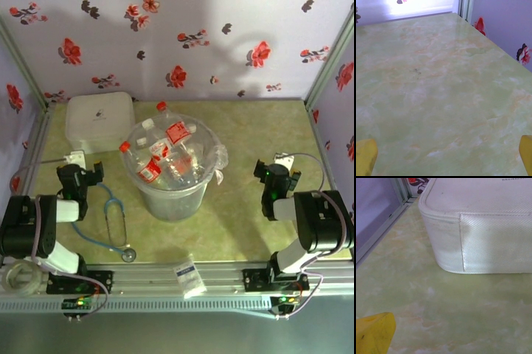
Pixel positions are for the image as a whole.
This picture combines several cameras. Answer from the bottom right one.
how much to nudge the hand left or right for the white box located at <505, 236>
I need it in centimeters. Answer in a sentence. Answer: For the fingers to line up with the white box located at <505, 236>, the hand should shift 4.1 cm right.
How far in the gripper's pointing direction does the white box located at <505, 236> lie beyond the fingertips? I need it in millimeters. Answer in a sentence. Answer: Looking down the gripper's axis, the fingertips are behind the white box located at <505, 236> by 81 mm.
